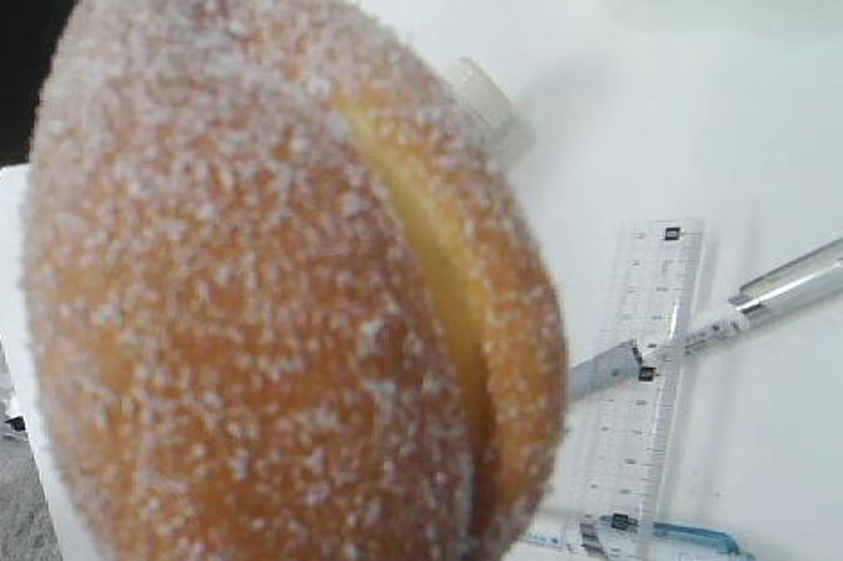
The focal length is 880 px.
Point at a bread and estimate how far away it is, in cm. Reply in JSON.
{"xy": [295, 314], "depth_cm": 7.6}
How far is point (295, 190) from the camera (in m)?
0.077
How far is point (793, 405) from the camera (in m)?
0.270
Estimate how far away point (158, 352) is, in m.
0.078
